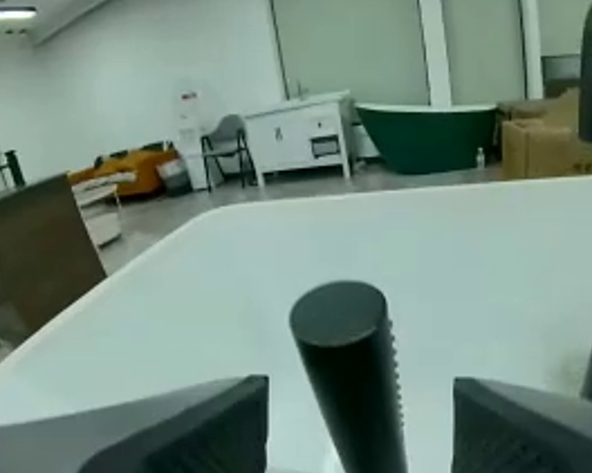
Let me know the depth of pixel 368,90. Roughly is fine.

Roughly 3.4 m from the viewpoint.

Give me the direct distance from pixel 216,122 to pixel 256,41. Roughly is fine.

The distance is about 1.1 m.

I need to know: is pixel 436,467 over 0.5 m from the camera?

Yes.

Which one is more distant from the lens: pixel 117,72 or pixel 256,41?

pixel 117,72

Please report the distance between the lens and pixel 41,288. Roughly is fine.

Its depth is about 1.3 m.

